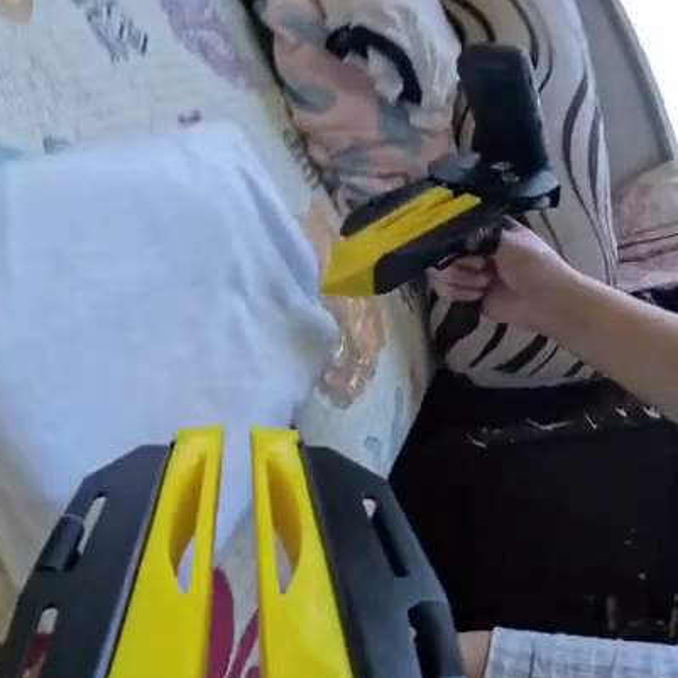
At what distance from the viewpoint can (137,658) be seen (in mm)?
55

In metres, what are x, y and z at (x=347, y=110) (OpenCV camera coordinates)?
(0.015, -0.222, 0.445)

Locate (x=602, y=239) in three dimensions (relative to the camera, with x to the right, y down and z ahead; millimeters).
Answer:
(337, -134, 567)

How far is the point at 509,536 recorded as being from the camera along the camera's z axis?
657 millimetres

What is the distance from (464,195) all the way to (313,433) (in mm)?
176

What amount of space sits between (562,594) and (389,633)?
79.6 centimetres

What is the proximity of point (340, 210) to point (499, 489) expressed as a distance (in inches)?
17.23

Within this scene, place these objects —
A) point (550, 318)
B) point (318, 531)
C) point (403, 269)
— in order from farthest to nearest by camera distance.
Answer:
1. point (550, 318)
2. point (403, 269)
3. point (318, 531)

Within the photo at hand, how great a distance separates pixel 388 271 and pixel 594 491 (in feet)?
1.79

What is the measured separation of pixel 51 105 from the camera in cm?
19.8

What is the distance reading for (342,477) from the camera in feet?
0.33

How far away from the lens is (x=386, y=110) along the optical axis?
0.46m

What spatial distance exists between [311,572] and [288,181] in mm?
360

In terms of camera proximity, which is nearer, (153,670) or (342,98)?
(153,670)

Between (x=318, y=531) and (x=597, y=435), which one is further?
(x=597, y=435)

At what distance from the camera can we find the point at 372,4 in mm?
406

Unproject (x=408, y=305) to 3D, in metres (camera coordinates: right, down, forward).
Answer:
(0.080, -0.039, 0.550)

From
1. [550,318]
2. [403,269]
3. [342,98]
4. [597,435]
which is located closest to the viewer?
[403,269]

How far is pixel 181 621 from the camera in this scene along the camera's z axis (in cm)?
6.3

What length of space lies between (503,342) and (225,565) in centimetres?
40.4

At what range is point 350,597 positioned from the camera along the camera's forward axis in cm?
7.2

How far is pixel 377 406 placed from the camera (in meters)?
0.41

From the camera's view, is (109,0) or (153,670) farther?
(109,0)
